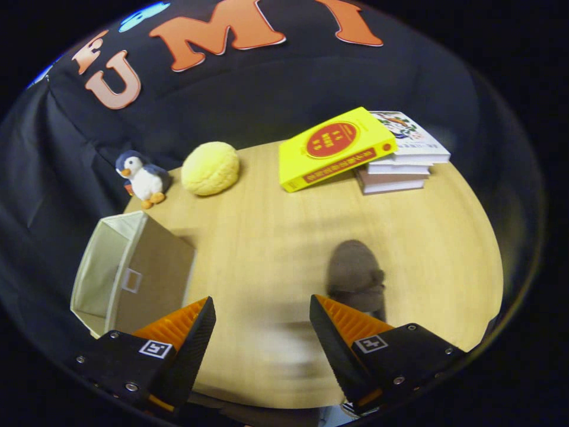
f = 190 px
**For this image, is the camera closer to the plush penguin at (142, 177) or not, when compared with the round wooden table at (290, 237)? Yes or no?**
No

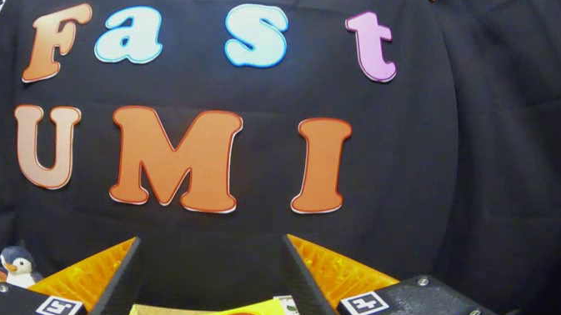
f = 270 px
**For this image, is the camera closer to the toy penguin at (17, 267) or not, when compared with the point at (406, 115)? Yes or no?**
Yes

